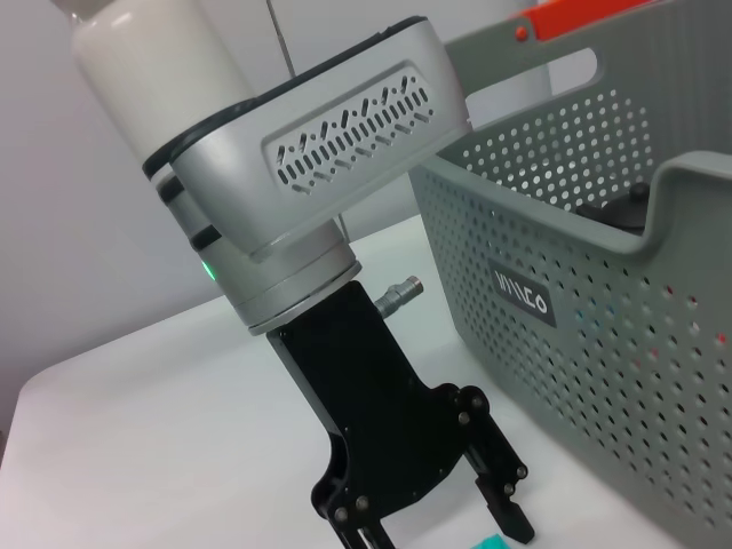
| point (625, 142) depth (from camera) | 0.53 meters |
| range to point (361, 183) | 0.26 meters |
| distance from camera to point (491, 508) | 0.33 meters |
| point (506, 485) depth from viewpoint | 0.32 meters |
| measured depth of point (235, 34) | 0.63 meters |
| point (332, 353) distance to camera | 0.29 meters |
| direct distance point (491, 508)–point (361, 183) | 0.17 meters |
| viewer distance to point (98, 78) | 0.27 meters |
